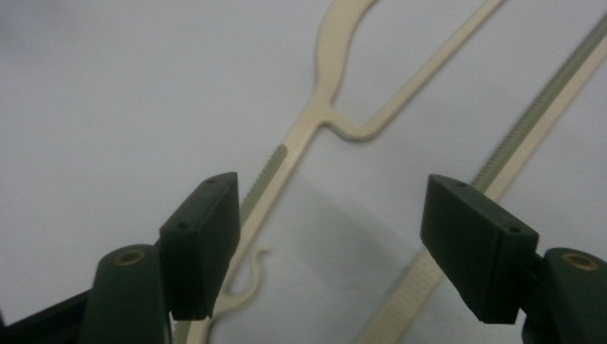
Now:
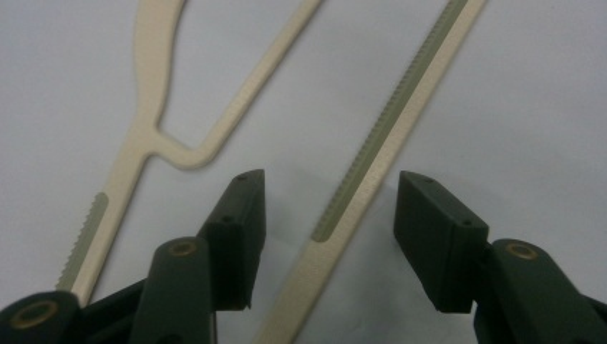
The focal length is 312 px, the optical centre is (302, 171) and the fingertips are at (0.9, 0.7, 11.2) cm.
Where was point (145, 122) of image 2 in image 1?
[322, 98]
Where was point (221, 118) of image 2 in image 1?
[383, 106]
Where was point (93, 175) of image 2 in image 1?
[277, 129]
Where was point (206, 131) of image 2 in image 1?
[370, 114]
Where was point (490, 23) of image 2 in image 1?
out of view
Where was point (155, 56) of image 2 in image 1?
[334, 53]
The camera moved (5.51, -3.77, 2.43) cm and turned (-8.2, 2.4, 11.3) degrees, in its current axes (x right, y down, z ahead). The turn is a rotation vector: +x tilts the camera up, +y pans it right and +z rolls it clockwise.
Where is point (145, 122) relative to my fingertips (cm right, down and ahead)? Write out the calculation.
Match in image 1: (322, 98)
Lens distortion: small
Without the rotation = (322, 98) rotated by (8.2, -2.4, -11.3) degrees = (290, 48)
Disparity in x = 290 - 145 = 145 px
Pixels from centre = 290 - 302 = -12 px
Depth = (focal length * move right - pixels from centre * move ahead) / disparity = (312 * 5.51 - (-12) * 2.43) / 145 = (1719.12 - (-29.16)) / 145 = 1748.28 / 145 = 12.1 cm
Right of the camera = (x - centre x) * depth / focal length = (145 - 302) * 12.1 / 312 = -6.1 cm
Down from the camera = (y - centre y) * depth / focal length = (122 - 171) * 12.1 / 312 = -1.9 cm
Offset = (right, down, depth) - fingertips = (-6.1, -1.9, 12.1) - (0.9, 0.7, 11.2) = (-7.0, -2.6, 0.9) cm
Between the fingers? no
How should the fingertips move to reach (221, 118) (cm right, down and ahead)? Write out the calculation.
Match in image 1: (383, 106)
Lens distortion: small
Without the rotation = (383, 106) rotated by (8.2, -2.4, -11.3) degrees = (353, 45)
Disparity in x = 353 - 221 = 132 px
Pixels from centre = 353 - 302 = 51 px
Depth = (focal length * move right - pixels from centre * move ahead) / disparity = (312 * 5.51 - 51 * 2.43) / 132 = (1719.12 - 123.93) / 132 = 1595.19 / 132 = 12.1 cm
Right of the camera = (x - centre x) * depth / focal length = (221 - 302) * 12.1 / 312 = -3.1 cm
Down from the camera = (y - centre y) * depth / focal length = (118 - 171) * 12.1 / 312 = -2.1 cm
Offset = (right, down, depth) - fingertips = (-3.1, -2.1, 12.1) - (0.9, 0.7, 11.2) = (-4.0, -2.8, 0.9) cm
Between the fingers? no
